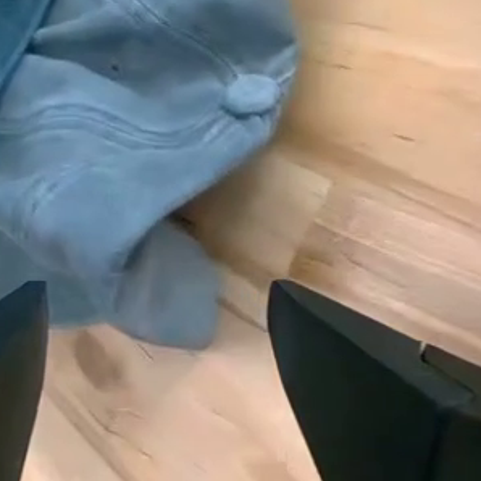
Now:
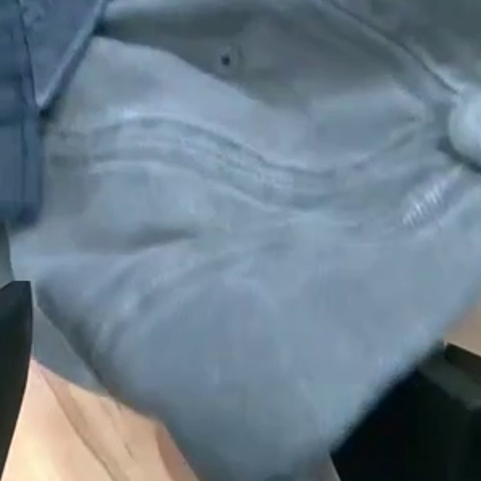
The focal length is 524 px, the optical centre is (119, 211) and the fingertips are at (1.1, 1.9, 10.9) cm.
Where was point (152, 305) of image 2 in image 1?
[55, 186]
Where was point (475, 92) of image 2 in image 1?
[240, 78]
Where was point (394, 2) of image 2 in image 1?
[206, 27]
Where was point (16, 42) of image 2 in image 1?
out of view
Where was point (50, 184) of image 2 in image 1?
out of view
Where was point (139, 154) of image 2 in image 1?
[55, 125]
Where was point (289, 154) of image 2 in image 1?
[153, 123]
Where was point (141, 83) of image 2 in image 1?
[57, 82]
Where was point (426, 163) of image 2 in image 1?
[215, 116]
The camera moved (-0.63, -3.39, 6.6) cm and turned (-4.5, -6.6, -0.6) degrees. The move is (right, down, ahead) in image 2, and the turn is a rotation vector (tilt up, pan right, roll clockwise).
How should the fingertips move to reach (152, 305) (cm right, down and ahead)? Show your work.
In image 1: (55, 186)
Lens distortion: small
With the camera's turn undone = (55, 186) rotated by (4.5, 6.6, 0.6) degrees = (116, 144)
Disparity in y = 144 - 305 = -161 px
Pixels from centre = 144 - 211 = -67 px
Depth = (focal length * move down - pixels from centre * move ahead) / disparity = (524 * (-3.39) - (-67) * 6.6) / (-161) = (-1776.36 - (-442.2)) / (-161) = -1334.16 / (-161) = 8.3 cm
Right of the camera = (x - centre x) * depth / focal length = (152 - 119) * 8.3 / 524 = 0.5 cm
Down from the camera = (y - centre y) * depth / focal length = (305 - 211) * 8.3 / 524 = 1.5 cm
From the fingertips = (right, down, depth) - fingertips = (0.5, 1.5, 8.3) - (1.1, 1.9, 10.9) = (-0.6, -0.4, -2.6) cm
Between the fingers? maybe
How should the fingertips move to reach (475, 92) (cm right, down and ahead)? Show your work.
In image 1: (240, 78)
Lens distortion: small
With the camera's turn undone = (240, 78) rotated by (4.5, 6.6, 0.6) degrees = (311, 29)
Disparity in x = 311 - 475 = -164 px
Pixels from centre = 311 - 119 = 192 px
Depth = (focal length * move right - pixels from centre * move ahead) / disparity = (524 * (-0.63) - 192 * 6.6) / (-164) = (-330.12 - 1267.2) / (-164) = -1597.32 / (-164) = 9.7 cm
Right of the camera = (x - centre x) * depth / focal length = (475 - 119) * 9.7 / 524 = 6.6 cm
Down from the camera = (y - centre y) * depth / focal length = (92 - 211) * 9.7 / 524 = -2.2 cm
From the fingertips = (right, down, depth) - fingertips = (6.6, -2.2, 9.7) - (1.1, 1.9, 10.9) = (5.5, -4.1, -1.2) cm
Between the fingers? no
